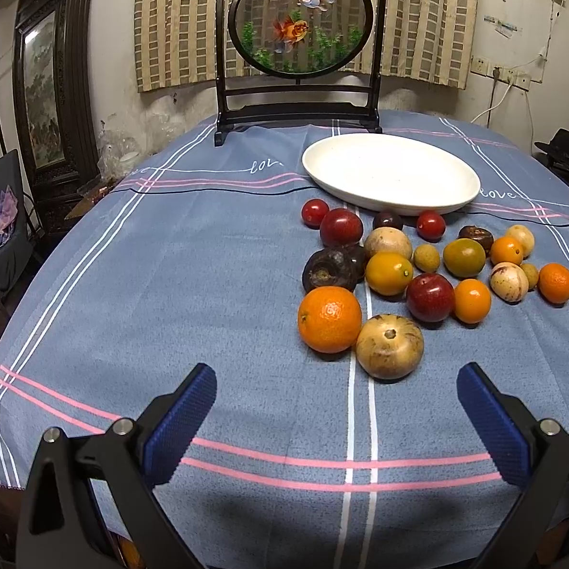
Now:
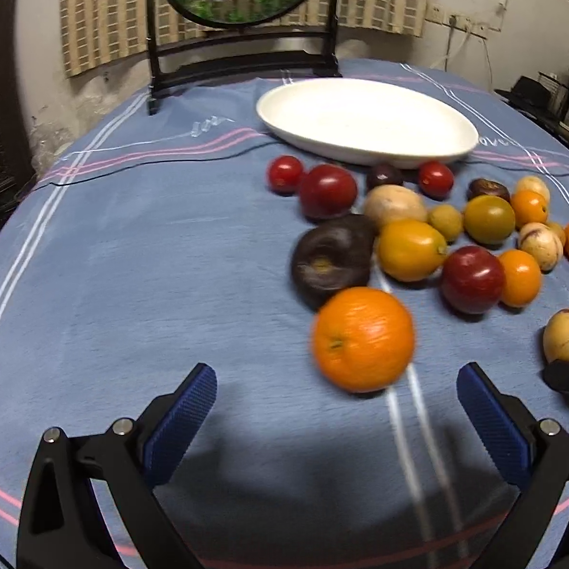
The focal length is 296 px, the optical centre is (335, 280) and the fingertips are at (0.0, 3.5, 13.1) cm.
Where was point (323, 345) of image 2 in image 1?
[299, 318]
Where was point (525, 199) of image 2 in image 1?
[504, 243]
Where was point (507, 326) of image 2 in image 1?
[459, 336]
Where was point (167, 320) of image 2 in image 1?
[215, 297]
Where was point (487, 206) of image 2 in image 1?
[461, 247]
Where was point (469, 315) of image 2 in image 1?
[426, 323]
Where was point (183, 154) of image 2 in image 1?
[240, 186]
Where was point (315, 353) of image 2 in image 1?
[298, 324]
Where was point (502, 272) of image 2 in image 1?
[451, 292]
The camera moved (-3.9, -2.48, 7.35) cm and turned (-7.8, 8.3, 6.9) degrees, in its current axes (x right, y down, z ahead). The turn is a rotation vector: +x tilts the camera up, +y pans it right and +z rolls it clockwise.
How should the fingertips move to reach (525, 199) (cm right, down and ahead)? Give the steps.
In image 1: (504, 243)
Lens distortion: too large to triangulate
Estimated depth ≈ 20.7 cm
Right of the camera ≈ 16.1 cm
Down from the camera ≈ -6.9 cm
From the fingertips = (right, down, depth) - fingertips = (16.1, -6.9, 20.7) - (0.0, 3.5, 13.1) = (16.1, -10.4, 7.6) cm
Between the fingers? no
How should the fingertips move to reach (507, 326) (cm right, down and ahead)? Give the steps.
In image 1: (459, 336)
Lens distortion: too large to triangulate
Estimated depth ≈ 16.0 cm
Right of the camera ≈ 10.7 cm
Down from the camera ≈ 2.9 cm
From the fingertips = (right, down, depth) - fingertips = (10.7, 2.9, 16.0) - (0.0, 3.5, 13.1) = (10.7, -0.6, 2.9) cm
Between the fingers? no
